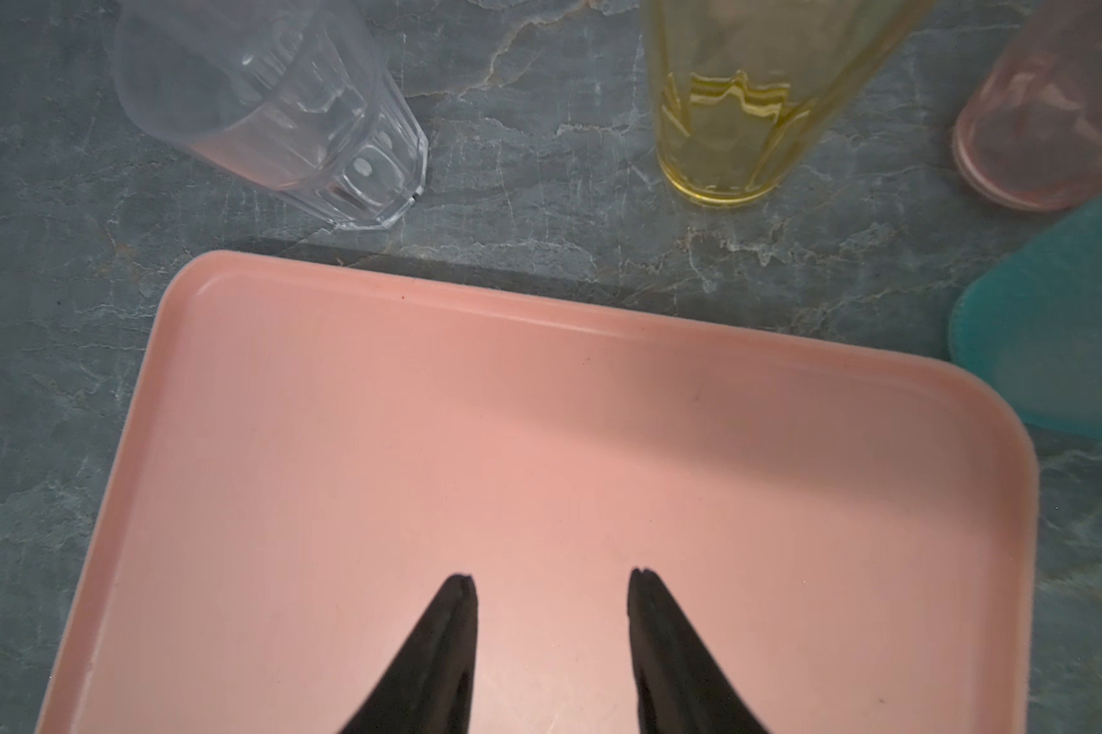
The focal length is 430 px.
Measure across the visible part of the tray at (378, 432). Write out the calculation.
True size ≈ 39.1 cm
Edge pixels: (106, 493), (1037, 493)
Size in pixels = 1037 - 106 = 931 px
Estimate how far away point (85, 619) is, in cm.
21.4
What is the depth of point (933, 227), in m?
0.170
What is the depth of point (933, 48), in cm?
18.0
